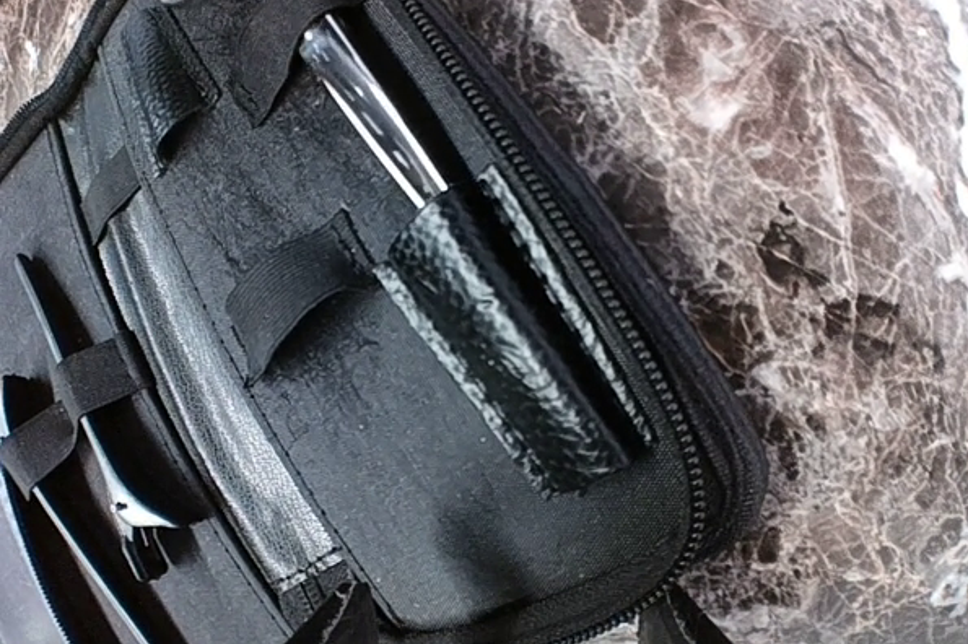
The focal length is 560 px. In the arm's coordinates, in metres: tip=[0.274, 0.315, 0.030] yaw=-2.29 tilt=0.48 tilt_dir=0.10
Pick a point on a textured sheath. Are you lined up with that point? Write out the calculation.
Textured sheath: pixel (505, 361)
Spot straight below the gripper: (526, 584)
Error right in the picture ≈ -0.002 m
Error up in the picture ≈ 0.046 m
Picture right, in the arm's axes = (cos(yaw), sin(yaw)) = (cos(-2.29), sin(-2.29)) = (-0.659, -0.752)
Picture up, in the arm's axes = (-sin(yaw), cos(yaw)) = (0.752, -0.659)
Move = error right × picture right + error up × picture up = -0.002 × (-0.659, -0.752) + 0.046 × (0.752, -0.659) = (0.036, -0.029) m
New position = tip + move = (0.274, 0.315) + (0.036, -0.029) = (0.310, 0.286) m
Distance to move = √(0.036² + (-0.029)²) = 0.046 m
Lined up (within 0.02 m)? 0.046 ≥ 0.02, so no
